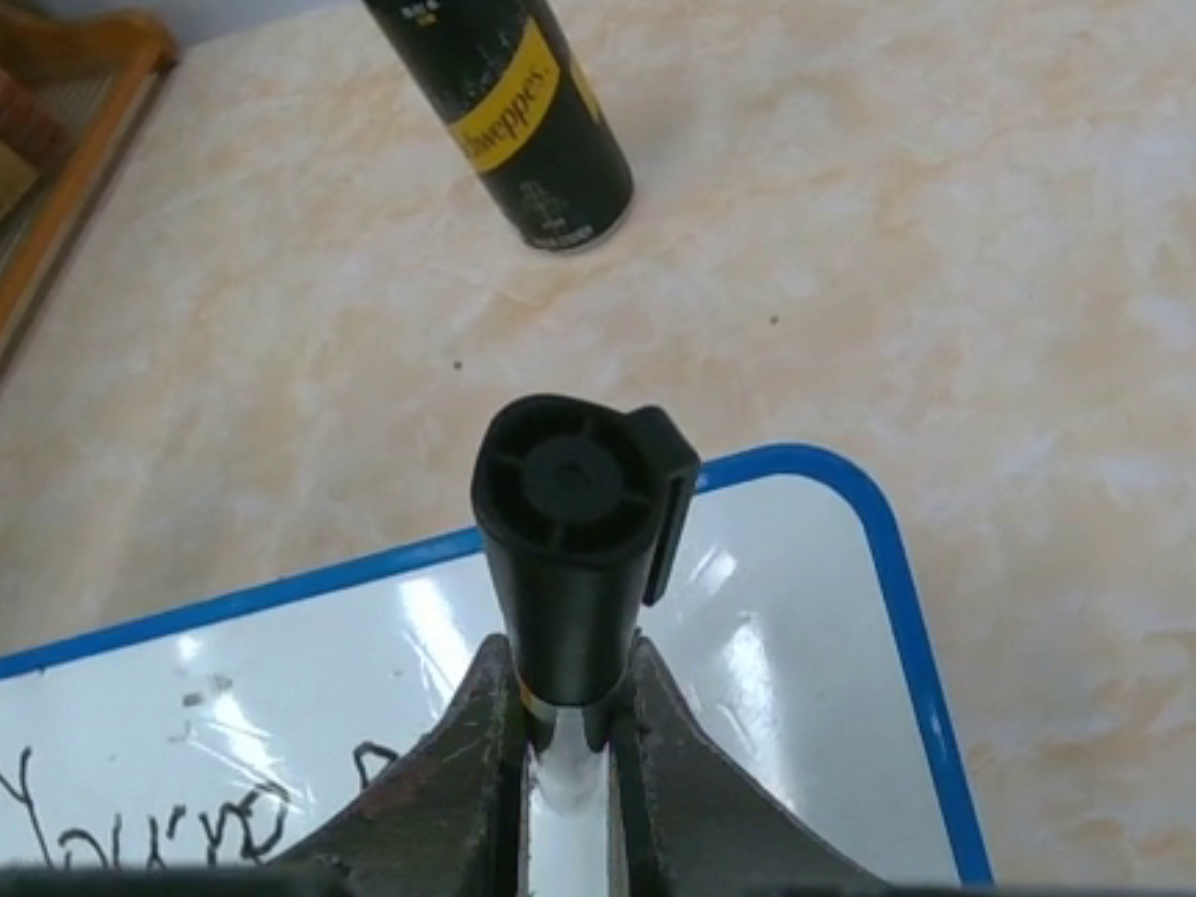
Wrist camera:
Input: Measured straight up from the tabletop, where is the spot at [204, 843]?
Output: 11.0 cm
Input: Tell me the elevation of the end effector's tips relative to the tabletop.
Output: 19.3 cm
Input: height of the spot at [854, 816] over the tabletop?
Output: 10.7 cm
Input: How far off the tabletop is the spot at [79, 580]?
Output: 0.0 cm
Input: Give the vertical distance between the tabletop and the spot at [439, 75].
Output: 10.7 cm
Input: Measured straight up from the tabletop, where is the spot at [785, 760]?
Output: 11.4 cm
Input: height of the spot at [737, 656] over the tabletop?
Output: 12.6 cm
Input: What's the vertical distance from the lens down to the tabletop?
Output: 32.0 cm
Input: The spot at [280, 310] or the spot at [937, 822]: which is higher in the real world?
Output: the spot at [937, 822]
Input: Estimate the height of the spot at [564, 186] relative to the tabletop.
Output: 4.0 cm
